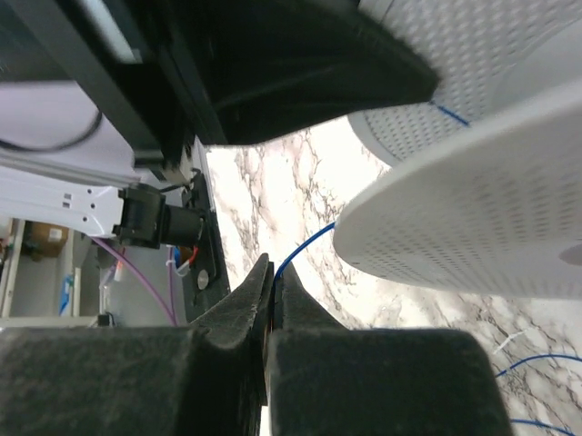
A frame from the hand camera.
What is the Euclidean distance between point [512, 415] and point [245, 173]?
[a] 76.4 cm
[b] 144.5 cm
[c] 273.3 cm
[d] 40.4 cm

d

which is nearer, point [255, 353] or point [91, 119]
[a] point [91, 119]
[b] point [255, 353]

b

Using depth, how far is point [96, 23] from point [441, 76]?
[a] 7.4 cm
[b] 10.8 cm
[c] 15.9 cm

b

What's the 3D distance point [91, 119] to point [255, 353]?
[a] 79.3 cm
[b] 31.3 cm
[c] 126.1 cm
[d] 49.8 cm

a

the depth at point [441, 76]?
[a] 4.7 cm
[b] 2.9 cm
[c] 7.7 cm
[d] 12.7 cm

d

